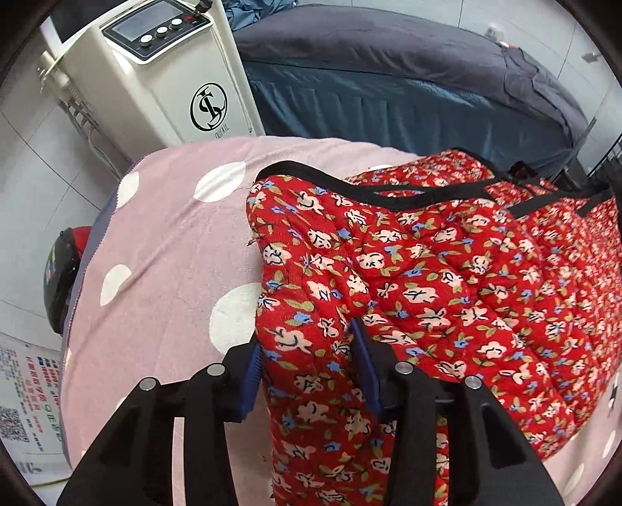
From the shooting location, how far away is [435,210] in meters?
0.18

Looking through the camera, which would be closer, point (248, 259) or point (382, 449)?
point (382, 449)

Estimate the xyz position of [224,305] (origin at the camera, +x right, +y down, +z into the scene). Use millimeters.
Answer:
(-77, 39, 202)

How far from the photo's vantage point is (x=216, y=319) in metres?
0.20

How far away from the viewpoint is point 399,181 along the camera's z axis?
20.5 cm

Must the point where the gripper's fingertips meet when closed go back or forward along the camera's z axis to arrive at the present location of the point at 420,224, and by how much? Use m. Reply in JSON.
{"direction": "forward", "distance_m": 0.045}

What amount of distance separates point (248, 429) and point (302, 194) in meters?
0.19

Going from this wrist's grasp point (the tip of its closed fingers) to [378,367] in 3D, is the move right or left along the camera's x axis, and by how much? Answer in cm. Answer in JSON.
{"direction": "right", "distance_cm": 2.5}

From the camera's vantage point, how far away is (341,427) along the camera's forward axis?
0.289 ft

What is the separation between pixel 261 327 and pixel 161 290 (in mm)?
175

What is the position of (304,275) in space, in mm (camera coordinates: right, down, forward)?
(-3, 7, 118)

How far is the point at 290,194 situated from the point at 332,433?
5.44 inches

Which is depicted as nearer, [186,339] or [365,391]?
[365,391]

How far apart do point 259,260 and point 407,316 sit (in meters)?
0.14

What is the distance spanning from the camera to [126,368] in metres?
0.19

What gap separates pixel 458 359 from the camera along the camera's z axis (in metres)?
0.12

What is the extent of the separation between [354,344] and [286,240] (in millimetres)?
63

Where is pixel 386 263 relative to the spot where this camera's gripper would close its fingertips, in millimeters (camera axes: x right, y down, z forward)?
(51, -34, 25)

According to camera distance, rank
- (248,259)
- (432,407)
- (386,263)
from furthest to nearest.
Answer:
1. (248,259)
2. (386,263)
3. (432,407)

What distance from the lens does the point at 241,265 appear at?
214mm

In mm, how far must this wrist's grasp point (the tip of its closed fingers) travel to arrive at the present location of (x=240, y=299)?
95

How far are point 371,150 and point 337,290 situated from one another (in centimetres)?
20.5

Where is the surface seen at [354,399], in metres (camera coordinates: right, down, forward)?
(0.019, 0.061, 0.093)

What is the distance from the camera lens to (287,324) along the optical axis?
0.329ft

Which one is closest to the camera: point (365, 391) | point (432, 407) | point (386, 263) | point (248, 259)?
point (432, 407)

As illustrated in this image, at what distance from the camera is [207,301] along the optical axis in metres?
0.20

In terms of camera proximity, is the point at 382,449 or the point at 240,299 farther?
the point at 240,299
